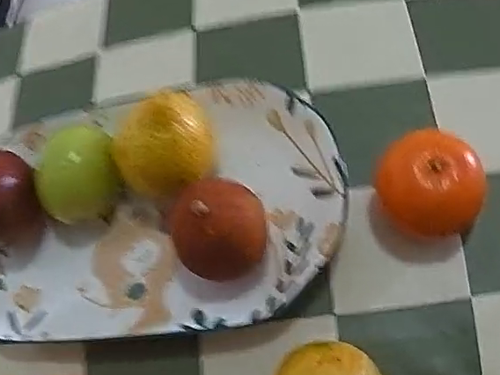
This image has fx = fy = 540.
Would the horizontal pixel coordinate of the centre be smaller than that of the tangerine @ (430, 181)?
yes
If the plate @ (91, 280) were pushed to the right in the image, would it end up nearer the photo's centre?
yes
